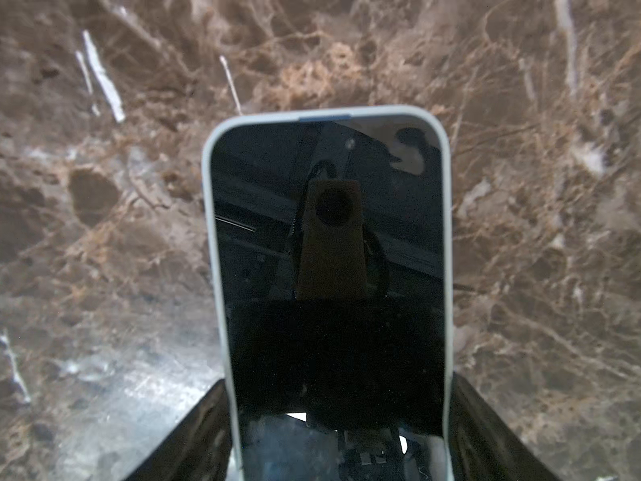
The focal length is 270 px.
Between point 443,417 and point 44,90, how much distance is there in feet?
0.54

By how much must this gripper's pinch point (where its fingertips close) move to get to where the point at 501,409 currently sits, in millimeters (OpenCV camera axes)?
(66, 14, 7)

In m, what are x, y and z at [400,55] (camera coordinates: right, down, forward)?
(0.027, -0.058, 0.088)

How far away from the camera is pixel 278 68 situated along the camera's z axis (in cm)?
8.9

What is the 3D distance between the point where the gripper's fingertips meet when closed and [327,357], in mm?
14

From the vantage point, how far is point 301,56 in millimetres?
89

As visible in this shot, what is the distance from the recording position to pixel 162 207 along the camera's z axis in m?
0.09

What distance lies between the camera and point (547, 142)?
0.299ft

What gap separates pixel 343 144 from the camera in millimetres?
85

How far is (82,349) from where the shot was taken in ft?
0.33

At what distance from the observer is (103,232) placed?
0.313 ft

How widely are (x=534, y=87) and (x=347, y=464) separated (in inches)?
5.57

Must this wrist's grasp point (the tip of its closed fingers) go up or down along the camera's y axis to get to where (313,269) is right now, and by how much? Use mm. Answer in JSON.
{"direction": "up", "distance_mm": 41}

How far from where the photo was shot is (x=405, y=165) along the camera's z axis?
8.5 centimetres

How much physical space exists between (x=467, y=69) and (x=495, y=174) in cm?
3.6

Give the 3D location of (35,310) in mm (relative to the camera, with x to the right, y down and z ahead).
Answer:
(-95, 22, 98)

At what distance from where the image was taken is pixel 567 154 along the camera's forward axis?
92 mm

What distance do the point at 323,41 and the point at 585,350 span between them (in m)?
0.15

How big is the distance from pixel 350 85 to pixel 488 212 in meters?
0.07

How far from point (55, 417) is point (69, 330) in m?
0.03

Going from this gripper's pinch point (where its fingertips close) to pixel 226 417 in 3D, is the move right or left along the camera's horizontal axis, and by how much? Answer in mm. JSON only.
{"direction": "left", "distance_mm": 36}

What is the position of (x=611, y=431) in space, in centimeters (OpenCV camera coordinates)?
(12.1, 7.4, 10.3)
